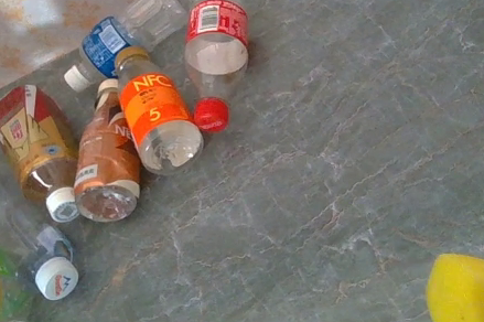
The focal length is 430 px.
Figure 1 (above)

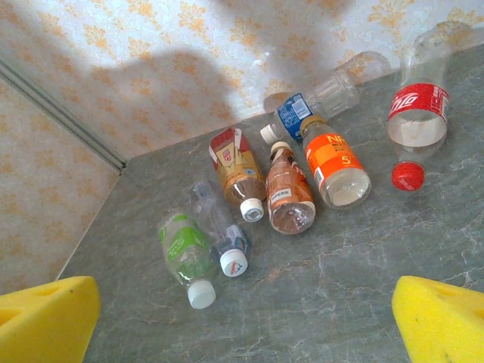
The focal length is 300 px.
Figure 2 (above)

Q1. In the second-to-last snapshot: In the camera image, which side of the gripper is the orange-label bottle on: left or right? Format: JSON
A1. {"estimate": "left"}

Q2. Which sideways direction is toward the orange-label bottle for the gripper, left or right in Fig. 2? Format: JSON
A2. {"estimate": "right"}

